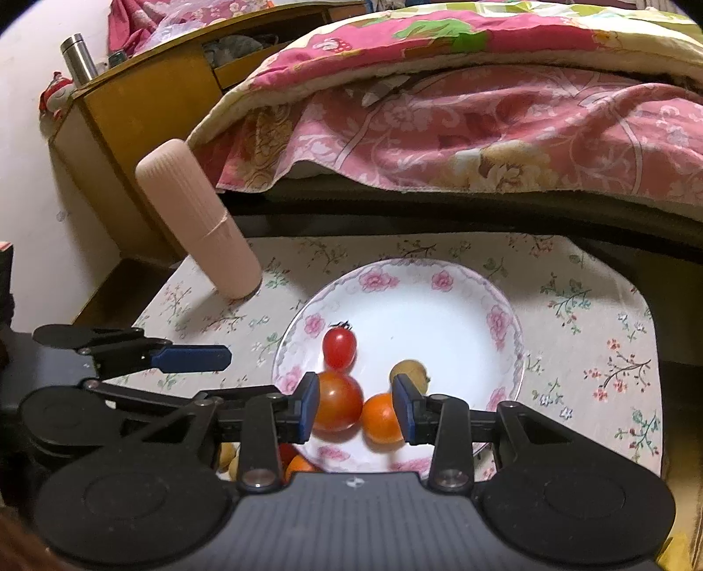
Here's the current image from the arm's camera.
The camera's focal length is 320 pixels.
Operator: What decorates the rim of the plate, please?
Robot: Pink flowers
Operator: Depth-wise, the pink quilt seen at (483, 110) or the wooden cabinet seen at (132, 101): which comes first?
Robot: the pink quilt
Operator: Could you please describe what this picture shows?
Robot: A black gripper reaches over a plate of small round produce on a patterned cloth, with a quilt-covered bed and a wooden cabinet behind.
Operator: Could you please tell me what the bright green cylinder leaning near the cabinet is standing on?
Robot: The cylinder leaning near the cabinet is pale pink rather than green, and it rests on the patterned cloth.
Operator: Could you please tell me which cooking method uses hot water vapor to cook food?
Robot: Steaming
